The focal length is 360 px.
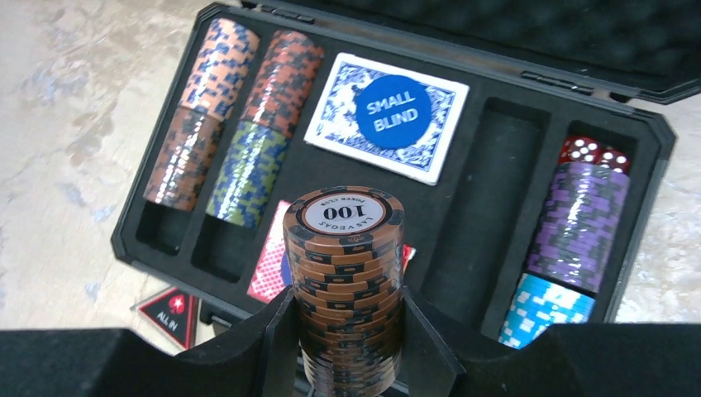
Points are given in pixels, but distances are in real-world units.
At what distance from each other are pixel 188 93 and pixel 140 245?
117 mm

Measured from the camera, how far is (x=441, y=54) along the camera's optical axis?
0.239 meters

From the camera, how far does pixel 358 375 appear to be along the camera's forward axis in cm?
12.3

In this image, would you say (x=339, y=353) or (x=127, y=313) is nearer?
(x=339, y=353)

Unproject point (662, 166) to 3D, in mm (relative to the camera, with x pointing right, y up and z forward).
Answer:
(178, 21, 207)

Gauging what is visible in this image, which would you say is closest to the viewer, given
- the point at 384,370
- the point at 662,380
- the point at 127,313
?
the point at 662,380

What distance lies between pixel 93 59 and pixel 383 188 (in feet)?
1.087

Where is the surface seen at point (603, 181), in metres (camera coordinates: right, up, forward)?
(0.136, 0.012, 0.195)

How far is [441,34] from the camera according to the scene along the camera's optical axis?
0.235 metres

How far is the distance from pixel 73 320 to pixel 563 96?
439 mm

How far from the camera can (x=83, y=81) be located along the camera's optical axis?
1.154ft

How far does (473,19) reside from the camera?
230mm

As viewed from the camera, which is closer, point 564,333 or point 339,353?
point 564,333

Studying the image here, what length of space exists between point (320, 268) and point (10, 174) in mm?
423

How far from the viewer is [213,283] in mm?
248

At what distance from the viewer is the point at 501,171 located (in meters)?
0.240

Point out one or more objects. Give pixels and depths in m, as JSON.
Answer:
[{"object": "blue card deck", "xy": [397, 116], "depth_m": 0.225}]

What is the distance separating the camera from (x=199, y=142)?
0.250m
